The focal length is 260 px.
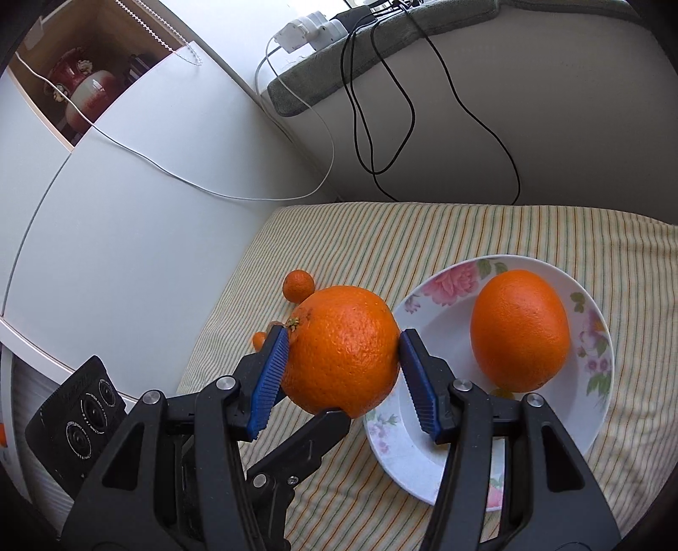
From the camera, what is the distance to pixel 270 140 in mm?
478

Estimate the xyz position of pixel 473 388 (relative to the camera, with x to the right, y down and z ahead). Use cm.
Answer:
(4.4, 3.9, 7.1)

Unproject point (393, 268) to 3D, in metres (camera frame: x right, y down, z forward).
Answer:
(0.053, 0.001, 0.258)

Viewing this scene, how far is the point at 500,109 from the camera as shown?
23.8 centimetres

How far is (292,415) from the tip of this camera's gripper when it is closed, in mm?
154

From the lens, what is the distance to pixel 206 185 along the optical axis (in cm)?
40.2

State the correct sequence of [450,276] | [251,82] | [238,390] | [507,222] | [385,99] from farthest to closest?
[251,82]
[385,99]
[507,222]
[450,276]
[238,390]

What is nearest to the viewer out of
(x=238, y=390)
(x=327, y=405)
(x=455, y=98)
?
(x=238, y=390)

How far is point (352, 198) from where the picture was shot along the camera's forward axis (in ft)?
1.91

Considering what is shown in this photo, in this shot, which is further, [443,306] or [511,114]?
[511,114]

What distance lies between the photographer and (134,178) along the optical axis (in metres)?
0.30

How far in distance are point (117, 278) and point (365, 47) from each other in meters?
0.50

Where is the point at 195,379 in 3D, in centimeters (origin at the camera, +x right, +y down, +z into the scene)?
(-23.7, 18.3, 35.2)

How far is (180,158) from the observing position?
35.7 centimetres

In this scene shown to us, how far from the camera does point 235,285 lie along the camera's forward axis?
1.420 feet

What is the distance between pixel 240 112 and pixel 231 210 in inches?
7.80

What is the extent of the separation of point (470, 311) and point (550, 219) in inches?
4.78

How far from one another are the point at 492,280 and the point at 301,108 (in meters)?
0.42

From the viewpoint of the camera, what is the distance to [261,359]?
91 mm

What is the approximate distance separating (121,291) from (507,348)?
485 mm

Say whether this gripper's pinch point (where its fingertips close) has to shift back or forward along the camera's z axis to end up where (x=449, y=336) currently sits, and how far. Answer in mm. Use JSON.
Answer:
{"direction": "forward", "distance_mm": 51}

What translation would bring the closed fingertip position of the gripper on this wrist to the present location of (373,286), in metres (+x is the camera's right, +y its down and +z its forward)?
(0.032, -0.018, 0.133)

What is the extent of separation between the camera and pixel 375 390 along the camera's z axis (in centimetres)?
10.5

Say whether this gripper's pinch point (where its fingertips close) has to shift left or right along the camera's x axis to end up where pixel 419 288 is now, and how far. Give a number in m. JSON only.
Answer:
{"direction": "right", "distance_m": 0.059}

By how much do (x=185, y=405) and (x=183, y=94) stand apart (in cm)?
49.6

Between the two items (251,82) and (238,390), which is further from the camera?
(251,82)

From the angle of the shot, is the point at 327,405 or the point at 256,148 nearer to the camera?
the point at 327,405
